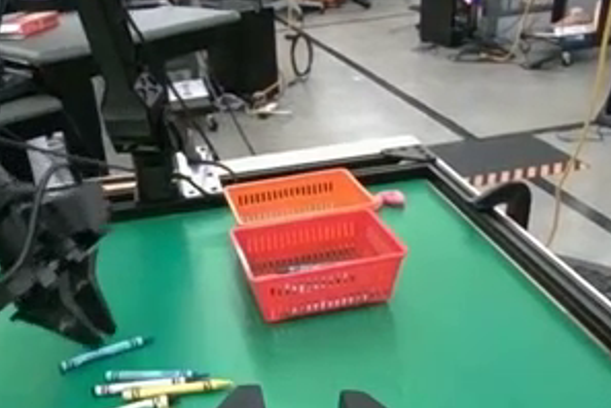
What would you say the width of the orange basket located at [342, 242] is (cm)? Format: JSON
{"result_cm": 17.0}

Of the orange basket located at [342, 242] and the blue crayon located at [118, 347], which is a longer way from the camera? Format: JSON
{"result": "orange basket"}

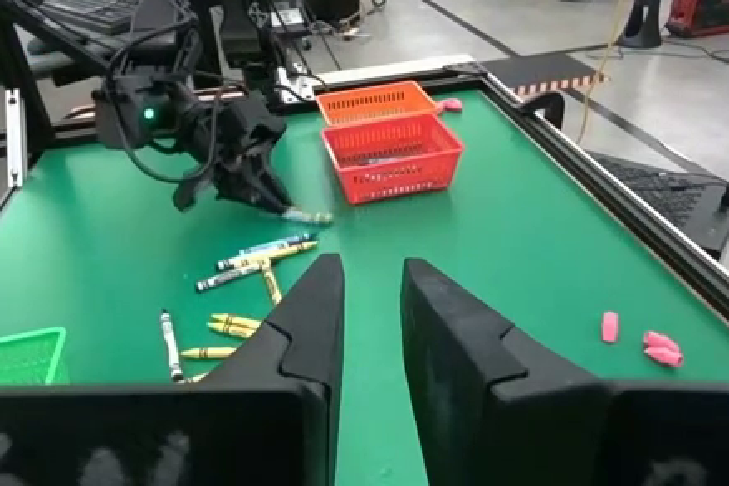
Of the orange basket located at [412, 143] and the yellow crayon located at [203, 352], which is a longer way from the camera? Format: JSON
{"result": "orange basket"}

